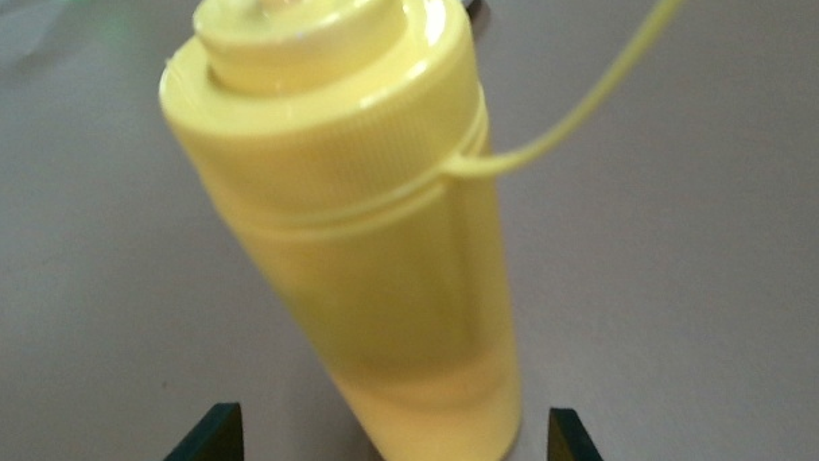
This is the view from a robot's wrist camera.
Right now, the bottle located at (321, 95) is 11.5 cm from the gripper tips.
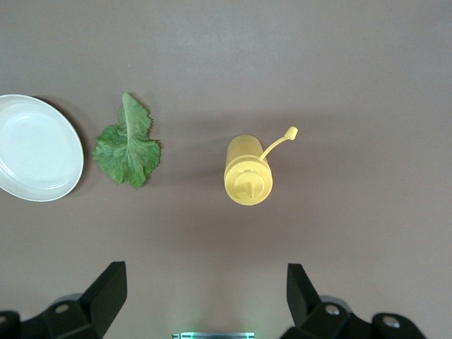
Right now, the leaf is 38.4 cm from the gripper tips.
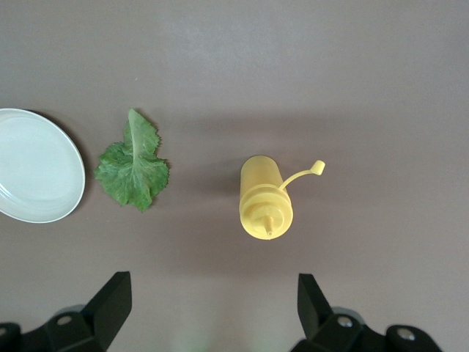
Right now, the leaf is 35.7 cm from the gripper tips.
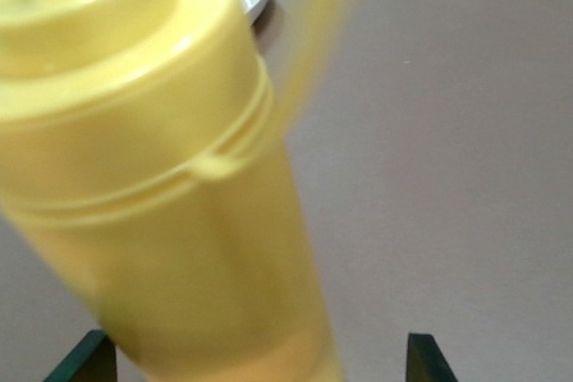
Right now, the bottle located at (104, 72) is 11.7 cm from the gripper tips.
